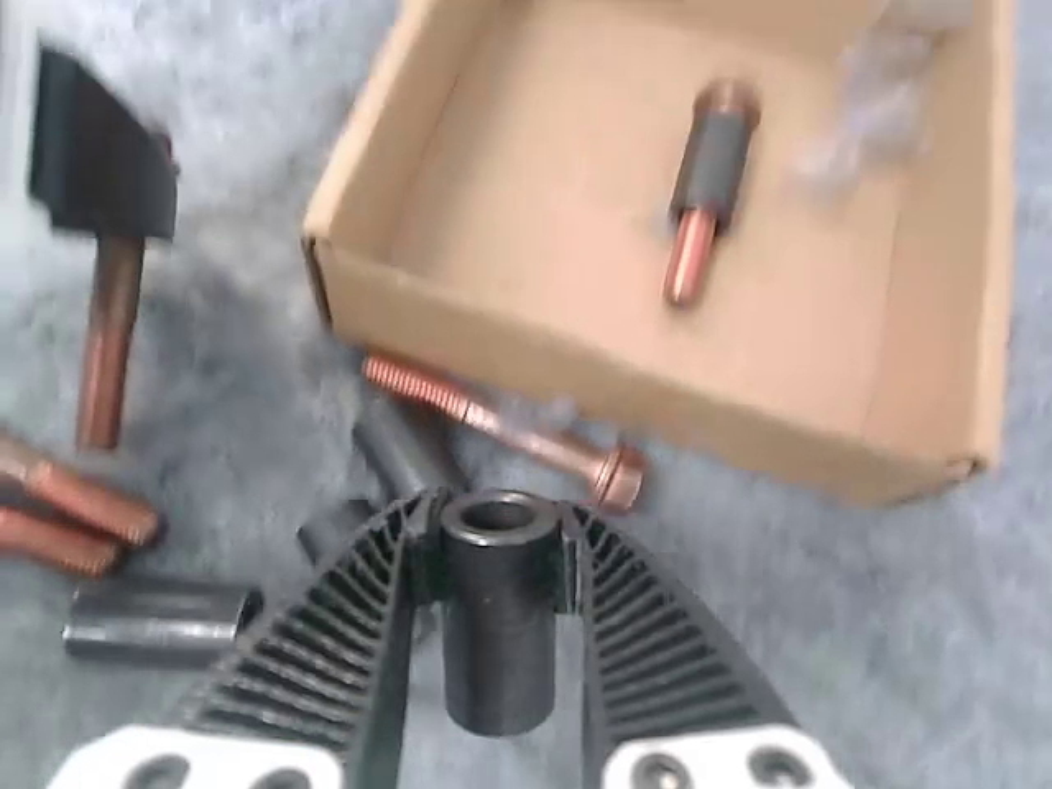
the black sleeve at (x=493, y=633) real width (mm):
18
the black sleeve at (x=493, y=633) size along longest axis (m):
0.040
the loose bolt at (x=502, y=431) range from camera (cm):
18.1
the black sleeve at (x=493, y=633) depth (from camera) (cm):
11.6
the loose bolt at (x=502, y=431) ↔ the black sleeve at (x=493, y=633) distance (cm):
7.1
